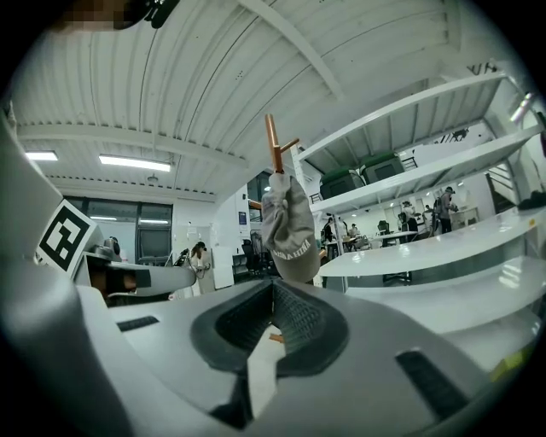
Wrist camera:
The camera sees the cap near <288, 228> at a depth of 10.1 inches.
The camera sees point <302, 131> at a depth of 61.7 inches.
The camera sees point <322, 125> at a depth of 54.6 inches.
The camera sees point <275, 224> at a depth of 9.0 inches.
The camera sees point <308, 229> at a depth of 10.4 inches.
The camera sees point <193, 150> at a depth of 65.4 inches.
